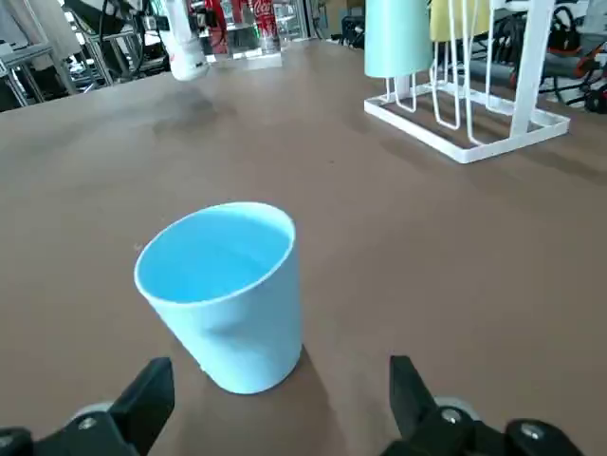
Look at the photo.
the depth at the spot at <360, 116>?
20.9 inches
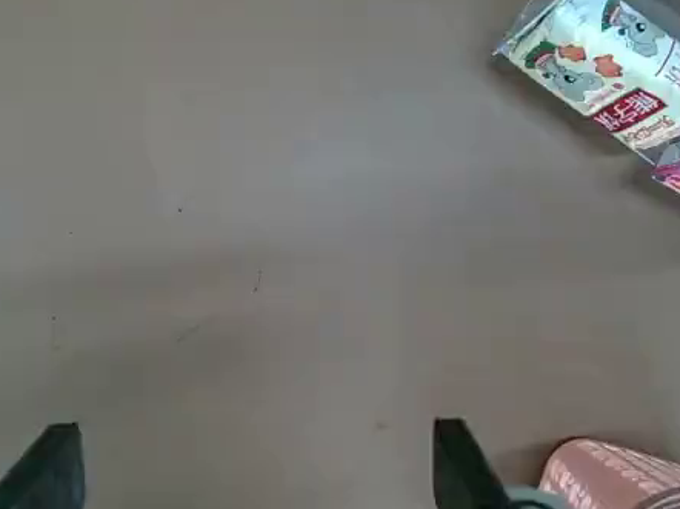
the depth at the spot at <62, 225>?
21.2 inches
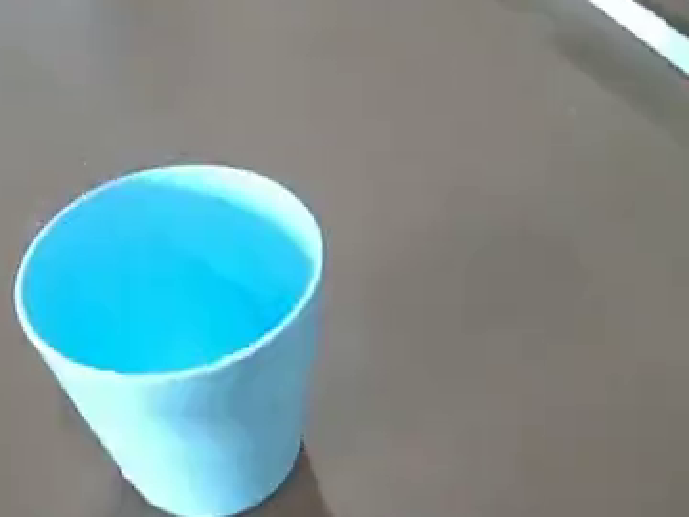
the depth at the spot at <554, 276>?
11.5 inches
